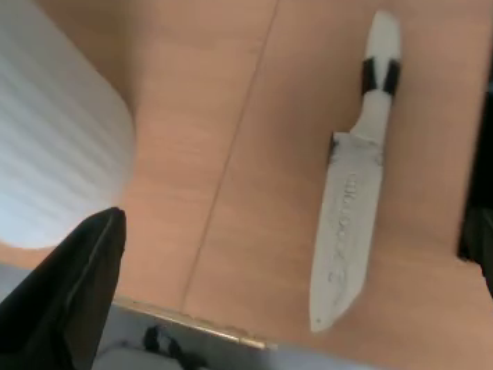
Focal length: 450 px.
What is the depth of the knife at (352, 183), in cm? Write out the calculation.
True size ≈ 28.1 cm
Edge pixels: (329, 325), (381, 11)
Size in pixels = sqrt((381 - 329)^2 + (325 - 11)^2) = 318 px
Distance = focal length * true size / size in pixels = 450 * 28.1 / 318 = 39.8 cm
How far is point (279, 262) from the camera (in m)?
0.376
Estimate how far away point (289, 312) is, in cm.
36.5
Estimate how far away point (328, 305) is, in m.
0.356
